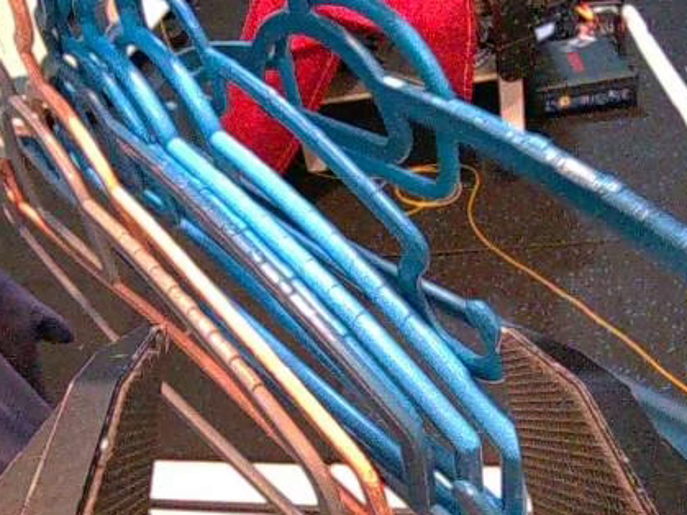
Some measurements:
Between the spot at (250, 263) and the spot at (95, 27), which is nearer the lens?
the spot at (250, 263)
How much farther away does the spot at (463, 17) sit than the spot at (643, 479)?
approximately 103 cm
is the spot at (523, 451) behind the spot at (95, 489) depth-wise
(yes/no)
yes
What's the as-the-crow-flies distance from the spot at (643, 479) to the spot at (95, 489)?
approximately 6 cm
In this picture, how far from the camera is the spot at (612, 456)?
approximately 8 cm
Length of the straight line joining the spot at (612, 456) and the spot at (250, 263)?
approximately 11 cm
